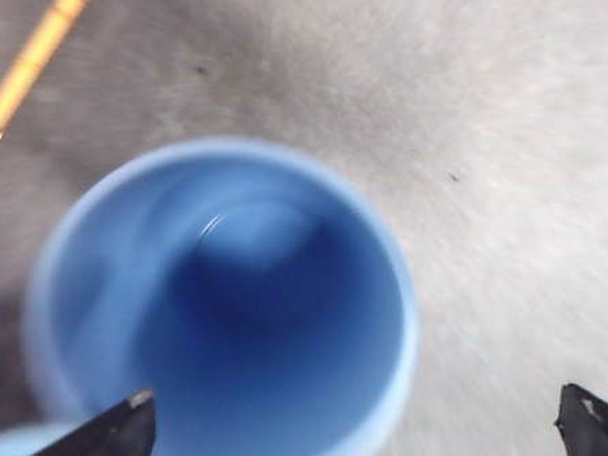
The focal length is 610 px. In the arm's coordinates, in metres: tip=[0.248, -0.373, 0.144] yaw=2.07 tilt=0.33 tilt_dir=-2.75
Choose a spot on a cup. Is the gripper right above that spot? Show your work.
Cup: at (220, 277)
Where the gripper would land: (351, 324)
Offset right in the picture ≈ -0.050 m
Offset up in the picture ≈ 0.021 m
Picture right, in the arm's axes = (cos(yaw), sin(yaw)) = (cos(2.07), sin(2.07)) = (-0.479, 0.878)
Picture up, in the arm's axes = (-sin(yaw), cos(yaw)) = (-0.878, -0.479)
Move = offset right · picture right + offset up · picture up = -0.050 · (-0.479, 0.878) + 0.021 · (-0.878, -0.479) = (0.006, -0.054) m
New position = tip + move = (0.248, -0.373) + (0.006, -0.054) = (0.254, -0.427) m
Distance to move = √(0.006² + (-0.054)²) = 0.054 m
Lined up (within 0.02 m)? 0.054 ≥ 0.02, so no
